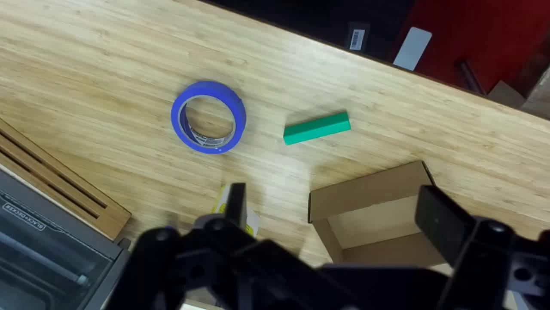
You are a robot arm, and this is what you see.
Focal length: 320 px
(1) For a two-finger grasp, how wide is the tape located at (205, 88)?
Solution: Best guess: 101 millimeters.
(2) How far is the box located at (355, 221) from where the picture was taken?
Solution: Maybe 536 millimeters.
